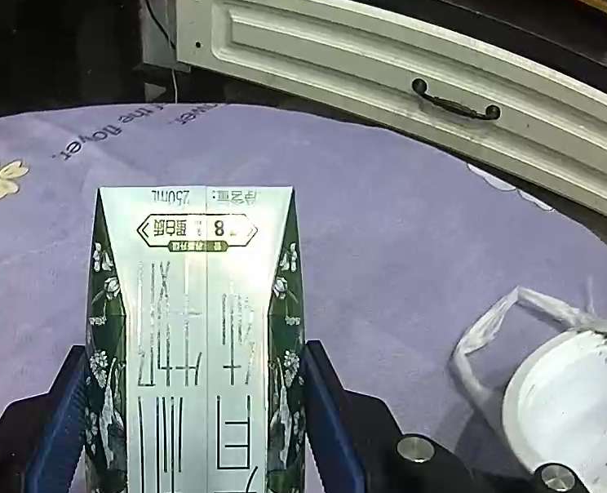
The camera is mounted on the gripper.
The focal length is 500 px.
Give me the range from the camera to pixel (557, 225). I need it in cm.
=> About 29.9 cm
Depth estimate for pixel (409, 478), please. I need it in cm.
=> About 7.3 cm
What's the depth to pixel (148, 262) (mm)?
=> About 100 mm
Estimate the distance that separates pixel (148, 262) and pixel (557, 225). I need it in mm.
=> About 282 mm
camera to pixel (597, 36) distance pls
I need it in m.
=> About 0.554 m
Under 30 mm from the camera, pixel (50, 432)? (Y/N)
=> N
